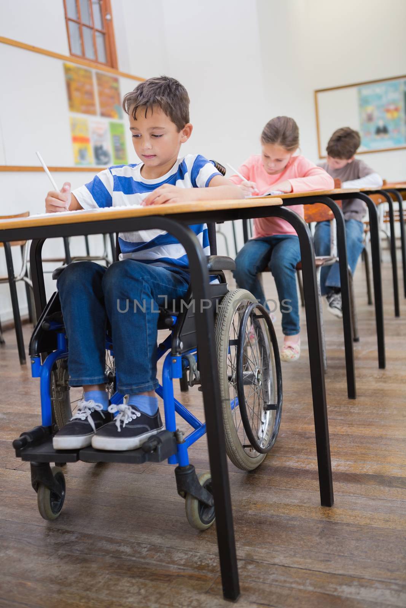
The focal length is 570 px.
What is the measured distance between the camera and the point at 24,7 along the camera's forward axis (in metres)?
4.22

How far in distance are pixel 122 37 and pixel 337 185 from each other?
12.3ft

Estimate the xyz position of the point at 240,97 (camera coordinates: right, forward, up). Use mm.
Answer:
(388, 5906, 2152)

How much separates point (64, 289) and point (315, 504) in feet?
2.25

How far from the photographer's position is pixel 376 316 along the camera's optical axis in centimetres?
209

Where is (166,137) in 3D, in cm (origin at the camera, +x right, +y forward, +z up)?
(-8, 130, 38)

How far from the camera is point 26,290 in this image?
142 inches

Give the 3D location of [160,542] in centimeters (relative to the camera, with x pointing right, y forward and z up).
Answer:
(-8, 109, -46)

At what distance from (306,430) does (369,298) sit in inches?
77.9

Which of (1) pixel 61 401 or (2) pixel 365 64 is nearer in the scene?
(1) pixel 61 401

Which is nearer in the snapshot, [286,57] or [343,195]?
[343,195]

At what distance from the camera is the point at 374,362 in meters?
2.23

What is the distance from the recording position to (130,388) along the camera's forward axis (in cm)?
109

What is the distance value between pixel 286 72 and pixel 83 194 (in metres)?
5.68

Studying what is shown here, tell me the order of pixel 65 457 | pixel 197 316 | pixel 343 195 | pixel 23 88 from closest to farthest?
pixel 197 316
pixel 65 457
pixel 343 195
pixel 23 88

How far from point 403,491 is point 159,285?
0.68m

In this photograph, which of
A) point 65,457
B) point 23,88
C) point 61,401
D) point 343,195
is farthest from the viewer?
point 23,88

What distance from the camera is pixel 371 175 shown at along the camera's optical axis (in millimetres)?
3031

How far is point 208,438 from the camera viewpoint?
90 centimetres

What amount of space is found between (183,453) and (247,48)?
554 centimetres

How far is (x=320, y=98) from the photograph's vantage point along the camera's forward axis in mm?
7148

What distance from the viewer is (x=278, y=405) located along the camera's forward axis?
4.93 feet

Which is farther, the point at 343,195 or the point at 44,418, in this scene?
the point at 343,195
